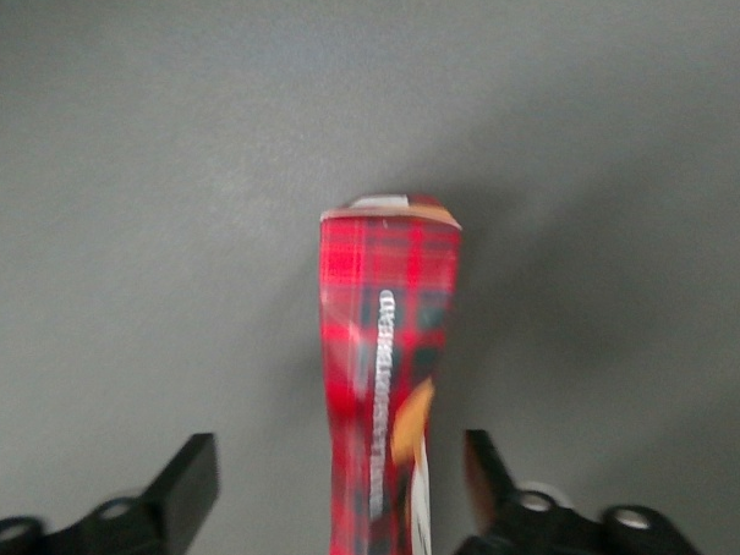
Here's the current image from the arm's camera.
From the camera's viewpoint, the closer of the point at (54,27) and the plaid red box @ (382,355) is the plaid red box @ (382,355).
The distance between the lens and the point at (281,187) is 9.2 in.
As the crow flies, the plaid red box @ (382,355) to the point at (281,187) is 4.7 in.
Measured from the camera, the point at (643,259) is 9.3 in away.
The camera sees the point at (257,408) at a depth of 10.2 in.
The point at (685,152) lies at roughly 8.8 in from the camera.
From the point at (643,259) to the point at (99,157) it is 10.8 in.
